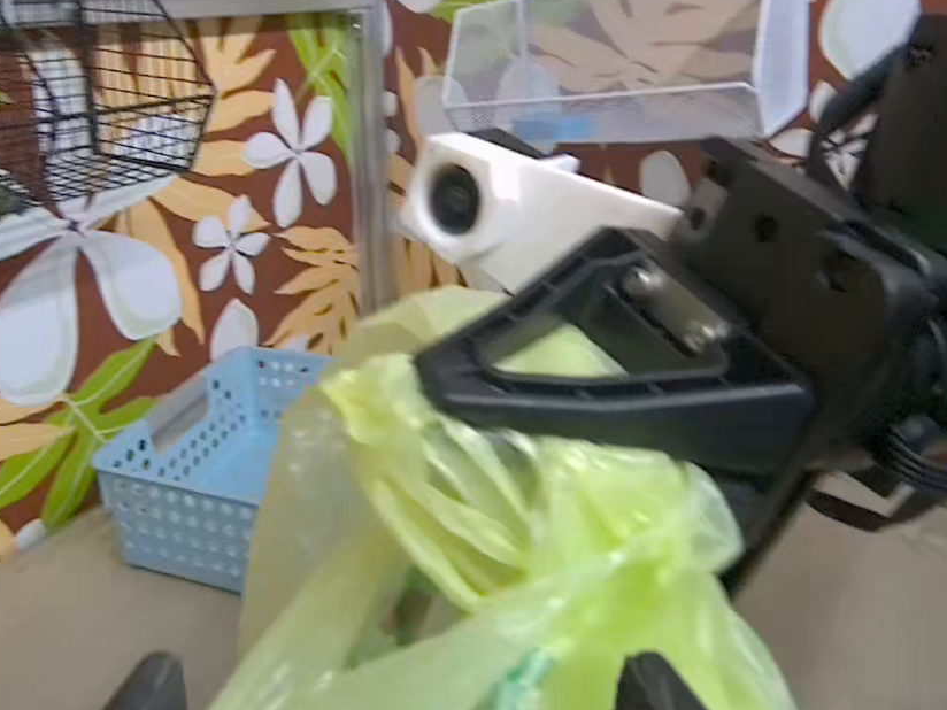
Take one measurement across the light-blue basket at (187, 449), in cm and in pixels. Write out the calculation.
Actual span ≈ 20.5 cm
Edges: (151, 569), (235, 350)
Span in the image = √((235 - 151)² + (569 - 350)²) = 235 px
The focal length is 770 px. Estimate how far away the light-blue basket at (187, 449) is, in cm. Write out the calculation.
Distance = focal length × actual span / span in the image = 770 × 20.5 / 235 = 67.2 cm
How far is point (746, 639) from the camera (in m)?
0.139
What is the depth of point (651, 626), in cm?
13.4
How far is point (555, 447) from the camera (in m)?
0.148
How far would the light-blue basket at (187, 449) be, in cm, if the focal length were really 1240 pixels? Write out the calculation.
Distance = focal length × actual span / span in the image = 1240 × 20.5 / 235 = 108.2 cm
